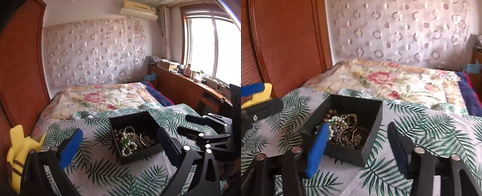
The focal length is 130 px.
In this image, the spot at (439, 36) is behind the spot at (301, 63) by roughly 0.43 metres.
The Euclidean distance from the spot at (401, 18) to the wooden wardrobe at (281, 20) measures 1.62 metres.
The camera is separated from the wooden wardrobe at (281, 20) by 0.73 metres.
